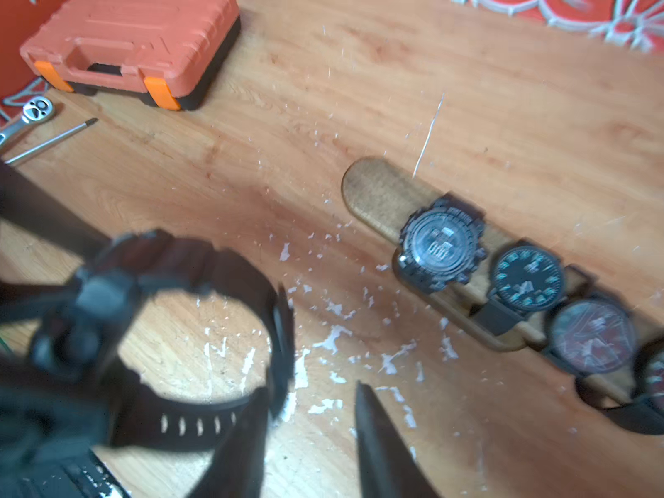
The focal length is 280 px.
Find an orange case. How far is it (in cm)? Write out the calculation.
Pixel: (130, 47)
Edges: (21, 55), (227, 55)
Span in pixels = 227 - 21 = 206 px
True span ≈ 28.1 cm
Depth = focal length · true span / span in pixels = 280 · 28.1 / 206 = 38.2 cm
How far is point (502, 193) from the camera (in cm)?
30.5
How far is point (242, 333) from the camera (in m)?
0.269
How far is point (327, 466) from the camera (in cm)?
22.2
